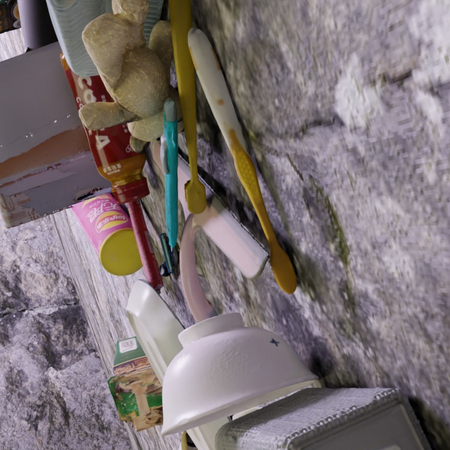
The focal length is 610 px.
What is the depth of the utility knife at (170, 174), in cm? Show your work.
Edges: (170, 98), (170, 248)
Actual size across the line of sight ≈ 11.8 cm
Size in pixels = 248 - 98 = 150 px
Distance from the camera = focal length * actual size / size in pixels = 610 * 11.8 / 150 = 48.0 cm
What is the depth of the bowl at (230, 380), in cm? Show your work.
Edges: (161, 431), (316, 376)
Actual size across the line of sight ≈ 11.9 cm
Size in pixels = sqrt((316 - 161)^2 + (431 - 376)^2) = 164 px
Distance from the camera = focal length * actual size / size in pixels = 610 * 11.9 / 164 = 44.3 cm
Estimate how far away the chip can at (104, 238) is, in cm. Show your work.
Edges: (91, 197), (132, 274)
Actual size across the line of sight ≈ 13.1 cm
Size in pixels = sqrt((132 - 91)^2 + (274 - 197)^2) = 87 px
Distance from the camera = focal length * actual size / size in pixels = 610 * 13.1 / 87 = 91.9 cm
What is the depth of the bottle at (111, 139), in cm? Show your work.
Edges: (61, 58), (140, 198)
Actual size across the line of sight ≈ 17.7 cm
Size in pixels = sqrt((140 - 61)^2 + (198 - 58)^2) = 161 px
Distance from the camera = focal length * actual size / size in pixels = 610 * 17.7 / 161 = 67.1 cm
